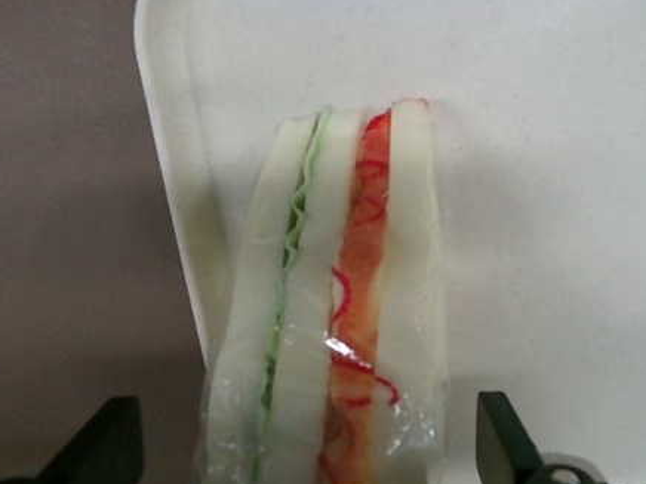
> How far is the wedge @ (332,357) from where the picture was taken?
Around 5.4 inches.
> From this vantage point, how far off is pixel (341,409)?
Around 5.3 inches.
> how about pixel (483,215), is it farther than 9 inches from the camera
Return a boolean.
False
